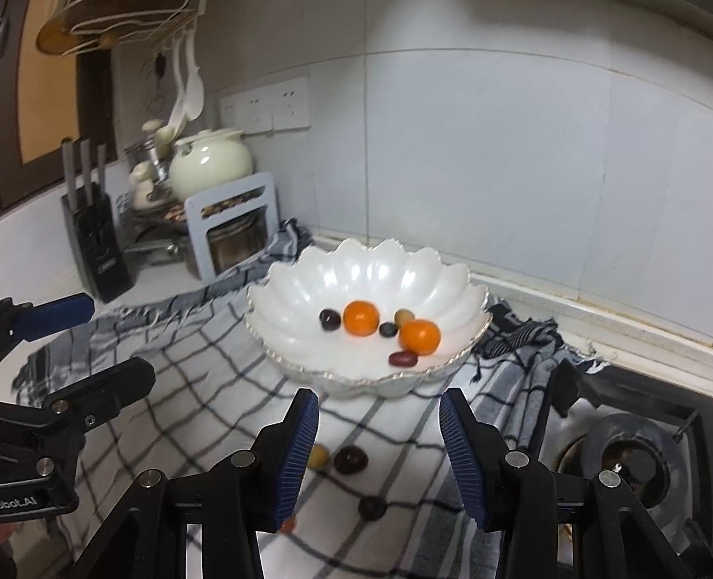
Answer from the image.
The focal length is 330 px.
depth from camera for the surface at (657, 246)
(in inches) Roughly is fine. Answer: 11 in
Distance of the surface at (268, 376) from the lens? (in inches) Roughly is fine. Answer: 14 in
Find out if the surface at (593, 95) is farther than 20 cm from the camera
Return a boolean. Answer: True
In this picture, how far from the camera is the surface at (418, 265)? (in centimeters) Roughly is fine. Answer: 47 cm
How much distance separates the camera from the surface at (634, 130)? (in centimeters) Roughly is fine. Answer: 24 cm
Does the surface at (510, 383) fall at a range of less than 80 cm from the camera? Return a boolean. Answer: True
